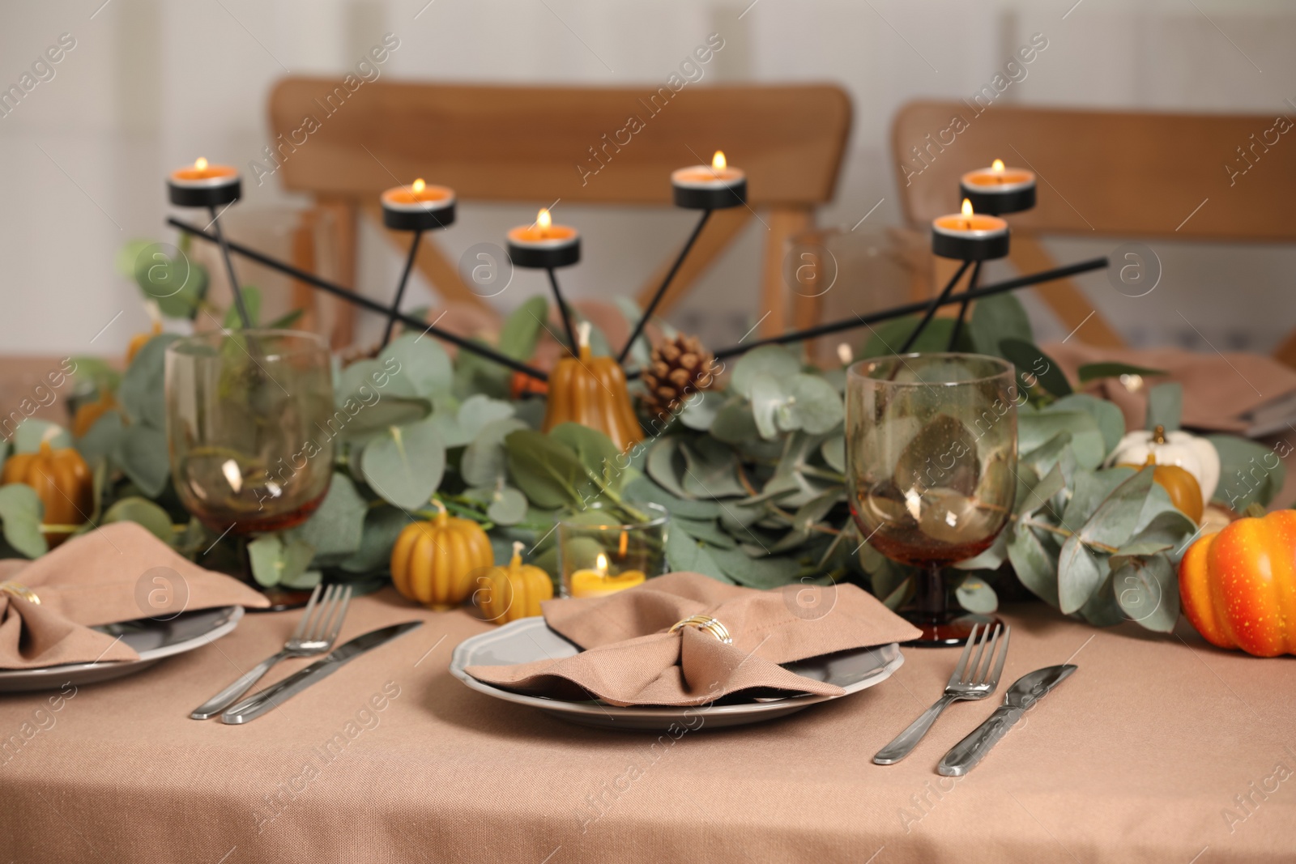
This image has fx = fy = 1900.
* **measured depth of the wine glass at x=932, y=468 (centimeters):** 112.7
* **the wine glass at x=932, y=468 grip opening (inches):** 4.0
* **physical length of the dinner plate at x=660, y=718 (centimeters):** 24.7
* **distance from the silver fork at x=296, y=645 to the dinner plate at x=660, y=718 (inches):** 10.7
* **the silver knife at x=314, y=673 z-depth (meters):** 1.128
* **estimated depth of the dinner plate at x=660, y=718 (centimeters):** 102.2
